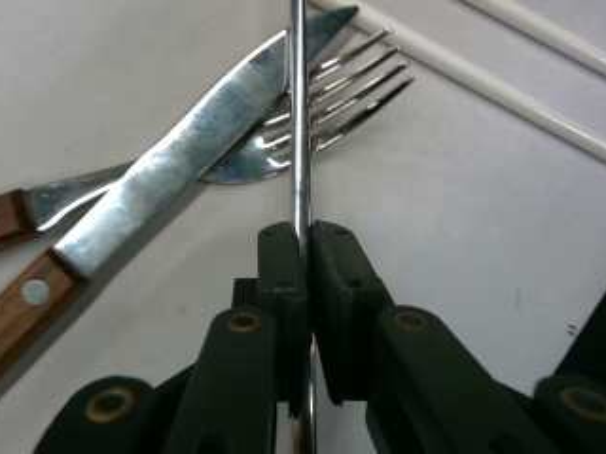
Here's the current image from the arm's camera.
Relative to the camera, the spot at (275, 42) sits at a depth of 11.4cm.
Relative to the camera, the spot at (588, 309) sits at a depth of 12.2cm.
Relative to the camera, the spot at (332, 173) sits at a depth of 12.0cm.
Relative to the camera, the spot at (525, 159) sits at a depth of 12.8cm.
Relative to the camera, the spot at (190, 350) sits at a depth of 10.6cm.
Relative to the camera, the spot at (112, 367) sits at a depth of 10.3cm.
